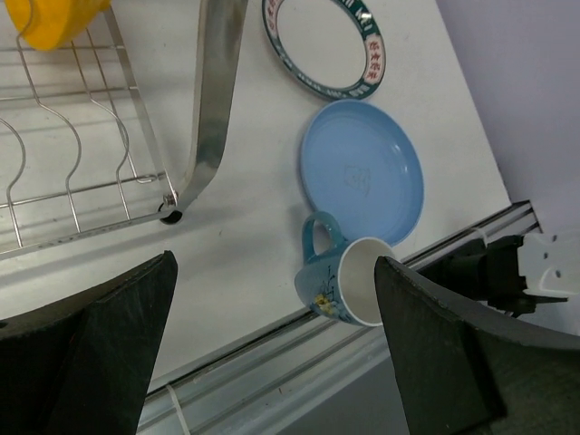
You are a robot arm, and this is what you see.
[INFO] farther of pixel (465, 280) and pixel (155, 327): pixel (465, 280)
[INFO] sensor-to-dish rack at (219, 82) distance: 7 inches
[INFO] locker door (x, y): no locker door in this image
